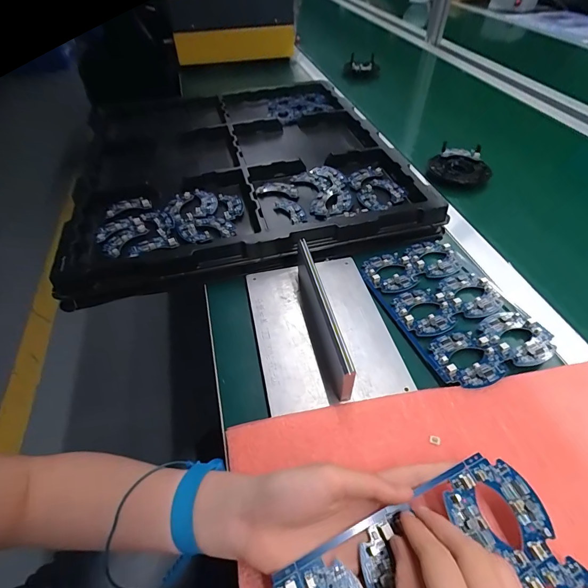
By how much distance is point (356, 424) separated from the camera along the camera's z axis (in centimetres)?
30.0

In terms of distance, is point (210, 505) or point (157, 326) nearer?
point (210, 505)

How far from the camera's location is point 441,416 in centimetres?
30.7

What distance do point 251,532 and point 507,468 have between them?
192mm

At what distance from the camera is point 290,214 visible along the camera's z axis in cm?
49.0

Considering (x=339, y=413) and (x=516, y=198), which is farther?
(x=516, y=198)

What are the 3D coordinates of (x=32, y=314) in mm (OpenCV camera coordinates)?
(-1015, 79, 1348)

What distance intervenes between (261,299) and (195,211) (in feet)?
0.574

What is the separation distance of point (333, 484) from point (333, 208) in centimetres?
36.4

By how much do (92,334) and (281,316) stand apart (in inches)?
9.93

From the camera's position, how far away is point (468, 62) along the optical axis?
1.228 m

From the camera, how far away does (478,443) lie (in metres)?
0.296

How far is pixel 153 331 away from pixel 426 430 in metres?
0.352

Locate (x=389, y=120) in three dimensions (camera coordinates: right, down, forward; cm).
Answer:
(38.6, -70.4, 141.3)

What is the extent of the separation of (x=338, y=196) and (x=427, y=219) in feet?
0.429

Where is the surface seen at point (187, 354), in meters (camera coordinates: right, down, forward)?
(-0.152, 0.087, 0.496)

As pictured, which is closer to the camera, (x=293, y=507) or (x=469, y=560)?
(x=469, y=560)

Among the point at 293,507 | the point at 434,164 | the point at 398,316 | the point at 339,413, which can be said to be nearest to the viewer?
the point at 293,507

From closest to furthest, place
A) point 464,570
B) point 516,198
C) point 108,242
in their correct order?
point 464,570 → point 108,242 → point 516,198

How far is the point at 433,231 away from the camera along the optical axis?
1.591ft

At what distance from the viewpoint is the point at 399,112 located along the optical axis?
4.583 ft

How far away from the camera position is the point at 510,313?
1.282 ft

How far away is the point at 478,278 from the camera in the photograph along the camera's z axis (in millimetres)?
427
